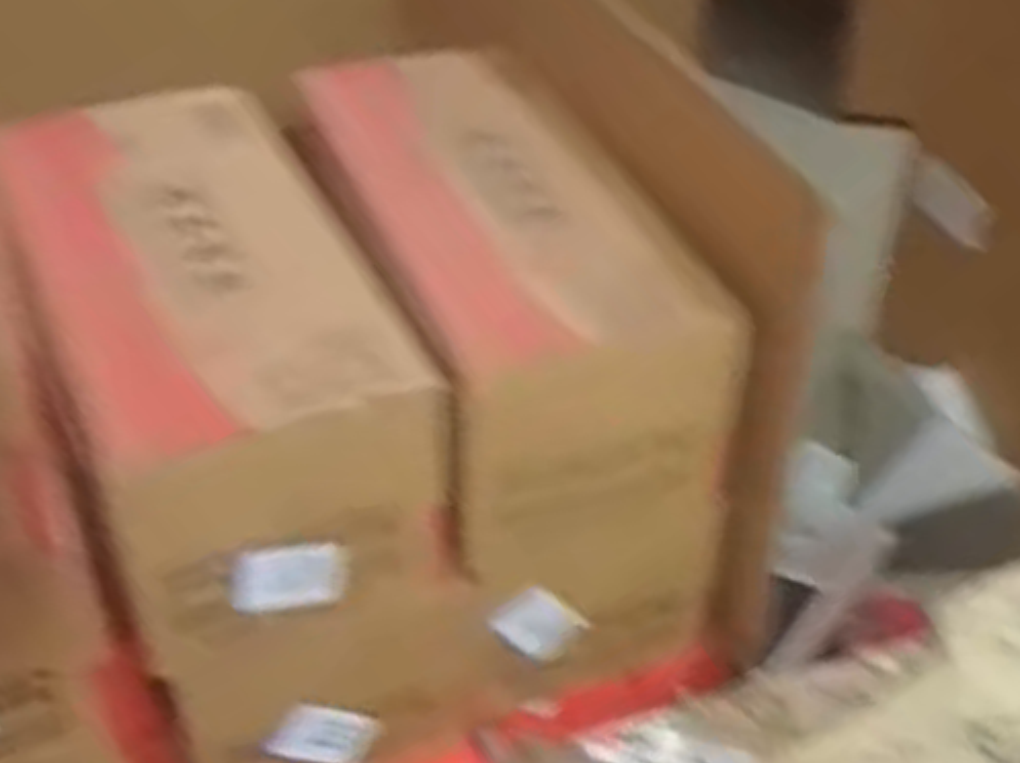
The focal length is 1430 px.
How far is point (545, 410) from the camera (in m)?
0.66
